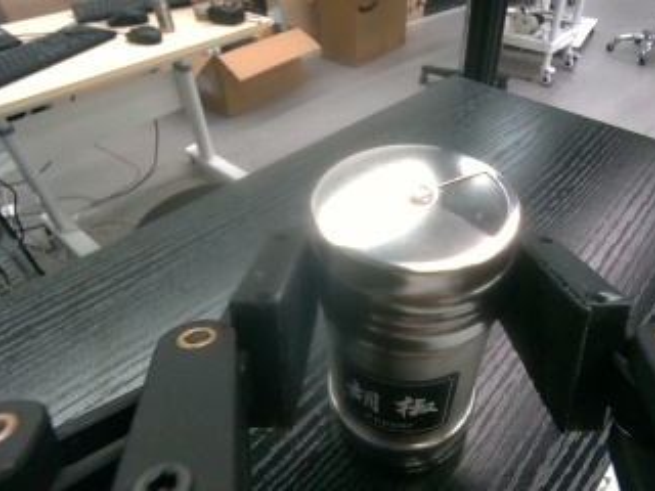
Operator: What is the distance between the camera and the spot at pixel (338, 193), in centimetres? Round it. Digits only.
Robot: 8
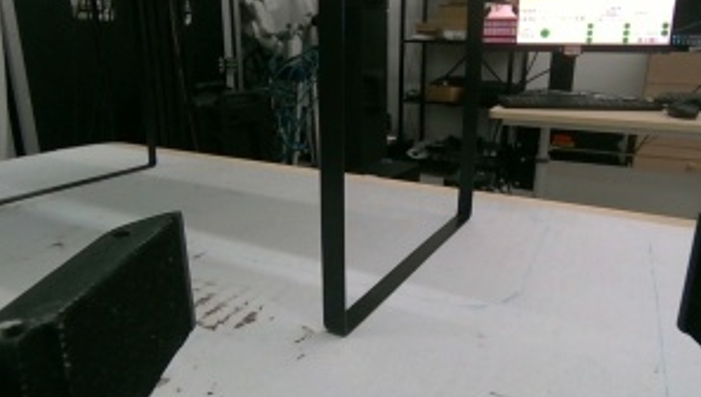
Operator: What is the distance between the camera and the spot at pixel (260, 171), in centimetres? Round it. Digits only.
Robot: 55
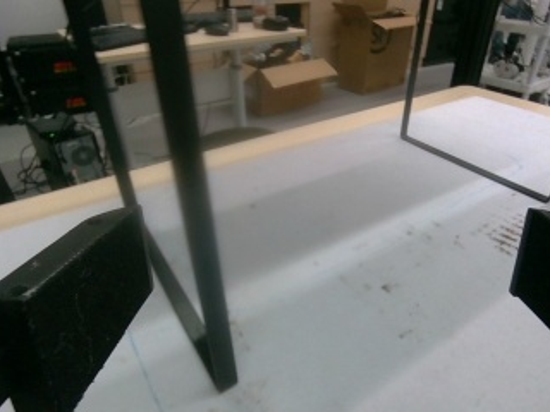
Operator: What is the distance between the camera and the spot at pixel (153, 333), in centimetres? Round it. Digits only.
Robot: 25
